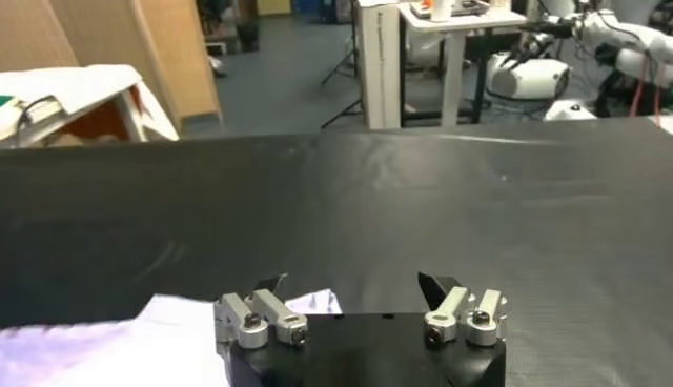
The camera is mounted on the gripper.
Prompt: Give the depth of pixel [198, 101] relative to the camera. Round it. Spell it out.
Response: Eight feet.

Prompt: From this vantage point, how far off is pixel [333, 299]? Round it. Spell it out.
Response: One foot.

Prompt: Let me know the depth of pixel [68, 301]. Round it. Spell it out.
Response: One foot.

Prompt: What's the distance to pixel [455, 41] from the camera position? Round it. Spell it out.
Response: Four feet.

Prompt: hey which is further back, pixel [421, 94] or pixel [579, 108]
Response: Pixel [421, 94].

Prompt: please estimate depth for pixel [437, 28]
Round it. Spell it out.
Response: Four feet.

